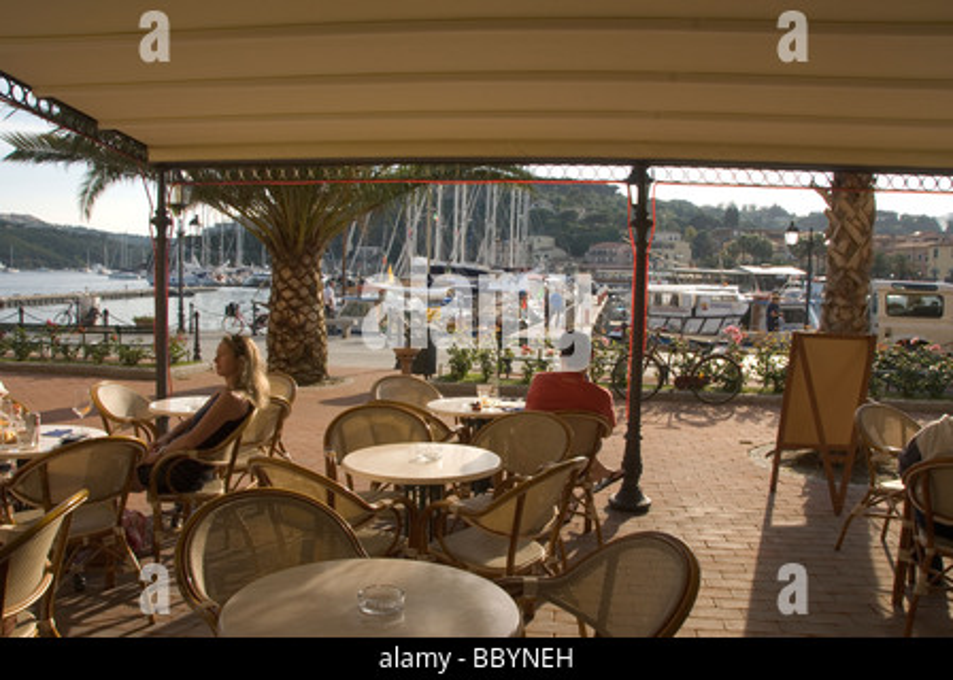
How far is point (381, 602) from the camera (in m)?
2.170
